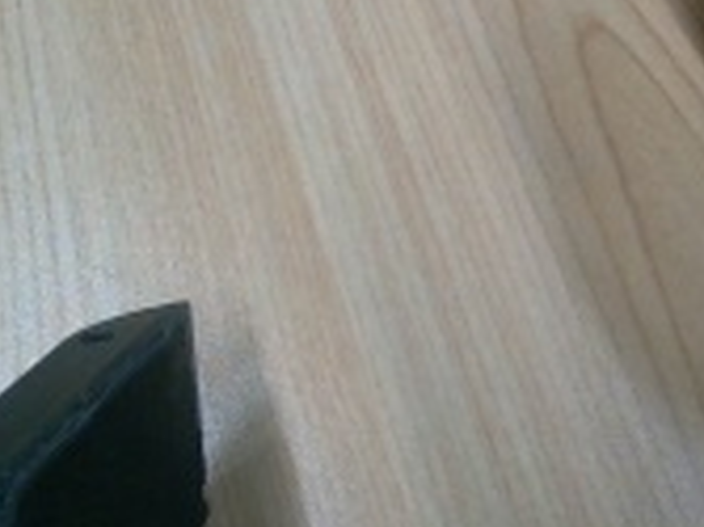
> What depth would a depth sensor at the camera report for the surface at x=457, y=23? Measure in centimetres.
Approx. 13.6 centimeters
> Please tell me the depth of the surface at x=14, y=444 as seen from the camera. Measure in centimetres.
Approx. 6.8 centimeters
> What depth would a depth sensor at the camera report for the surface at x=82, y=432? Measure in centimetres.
Approx. 7.1 centimeters
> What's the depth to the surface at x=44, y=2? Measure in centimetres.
Approx. 14.7 centimeters
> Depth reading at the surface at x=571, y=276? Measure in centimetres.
Approx. 11.2 centimeters
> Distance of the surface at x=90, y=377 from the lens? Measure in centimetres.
Approx. 7.8 centimeters
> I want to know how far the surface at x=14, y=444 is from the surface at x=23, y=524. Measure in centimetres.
Approx. 0.6 centimeters
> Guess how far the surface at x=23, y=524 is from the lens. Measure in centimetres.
Approx. 6.4 centimeters
